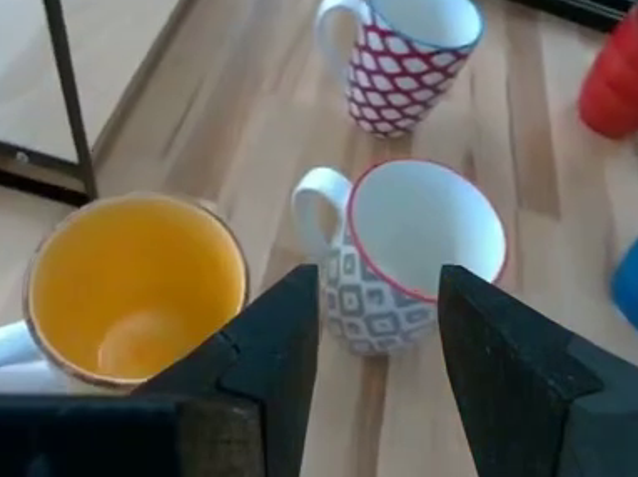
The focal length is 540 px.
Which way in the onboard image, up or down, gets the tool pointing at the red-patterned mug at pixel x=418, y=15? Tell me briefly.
Should be up.
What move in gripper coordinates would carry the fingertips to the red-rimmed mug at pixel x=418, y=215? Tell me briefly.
Go 34 mm right, 59 mm down and 186 mm forward.
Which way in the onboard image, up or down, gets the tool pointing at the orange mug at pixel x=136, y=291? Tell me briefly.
Should be down.
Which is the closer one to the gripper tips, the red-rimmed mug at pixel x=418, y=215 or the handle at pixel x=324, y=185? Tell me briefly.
The handle.
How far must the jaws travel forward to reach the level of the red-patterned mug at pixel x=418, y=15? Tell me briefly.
Roughly 326 mm.
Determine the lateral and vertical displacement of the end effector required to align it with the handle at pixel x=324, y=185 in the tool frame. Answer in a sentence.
It's 18 mm left and 35 mm down in the gripper's frame.
